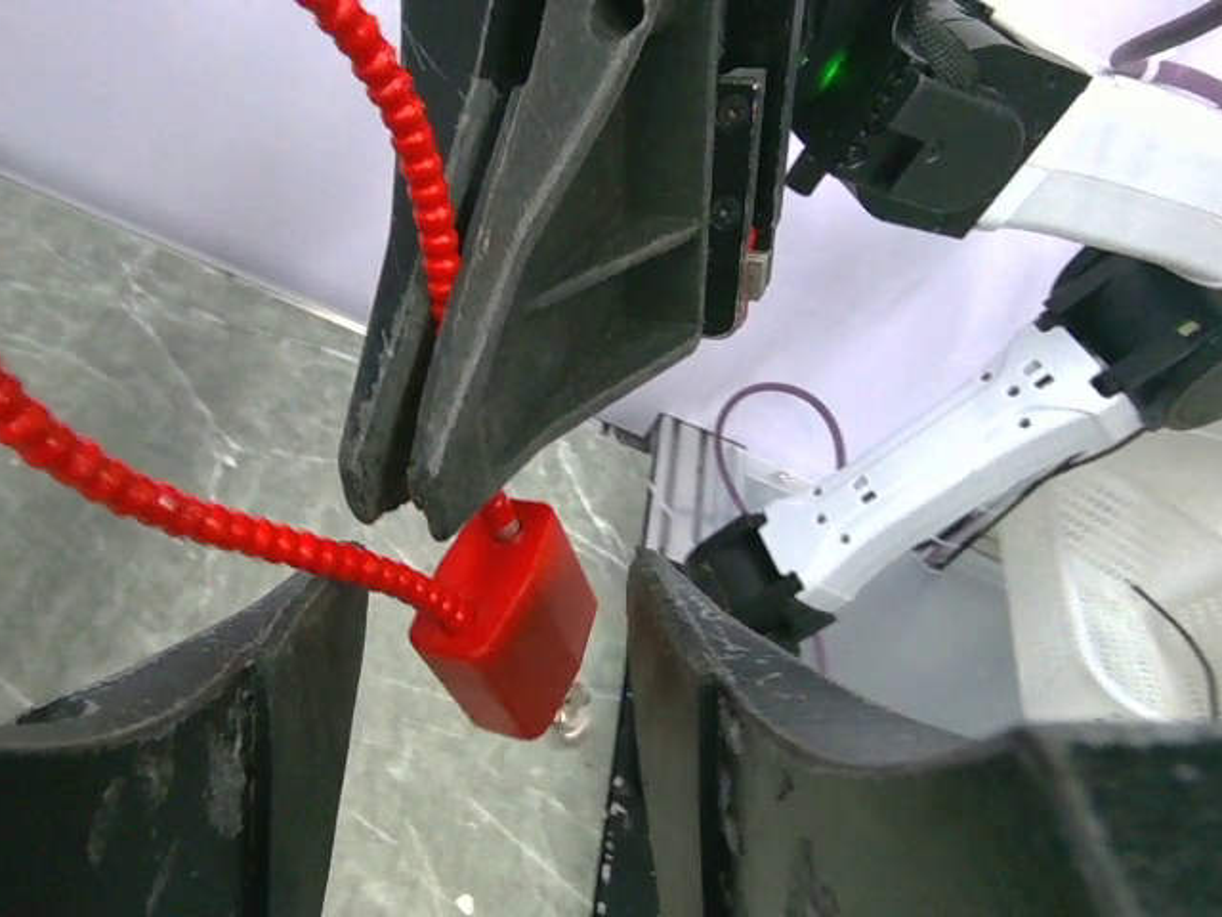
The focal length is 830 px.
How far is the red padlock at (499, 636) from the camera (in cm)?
14.5
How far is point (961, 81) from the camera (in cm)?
22.9
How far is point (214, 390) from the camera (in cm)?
63.5
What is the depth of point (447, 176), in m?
0.124
